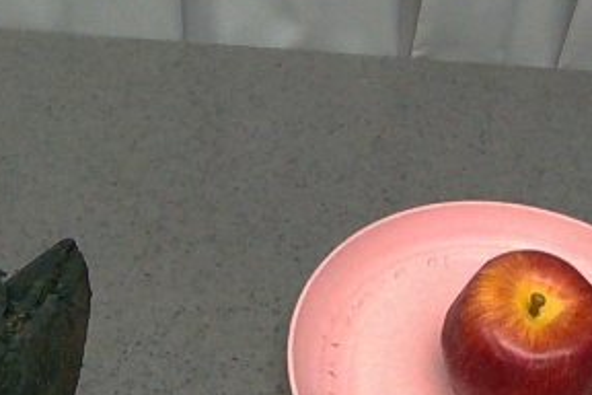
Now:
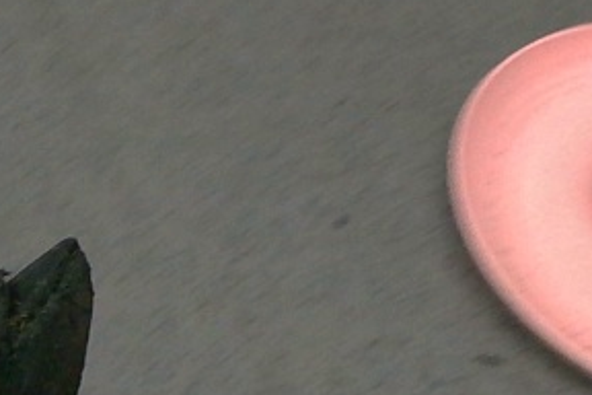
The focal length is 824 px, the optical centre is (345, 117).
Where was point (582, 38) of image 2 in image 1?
[400, 224]
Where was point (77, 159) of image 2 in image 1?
out of view
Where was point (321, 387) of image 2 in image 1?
out of view
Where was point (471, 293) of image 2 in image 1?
out of view
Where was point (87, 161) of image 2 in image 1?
out of view
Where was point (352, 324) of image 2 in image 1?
out of view
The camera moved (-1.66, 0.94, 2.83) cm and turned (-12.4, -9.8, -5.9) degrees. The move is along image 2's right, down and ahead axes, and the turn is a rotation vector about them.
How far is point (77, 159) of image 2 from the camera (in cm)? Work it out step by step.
Match in image 1: out of view, so can't triangulate
Estimated depth: about 43.1 cm
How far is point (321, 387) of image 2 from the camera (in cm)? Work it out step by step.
Match in image 1: out of view, so can't triangulate
Estimated depth: about 34.3 cm
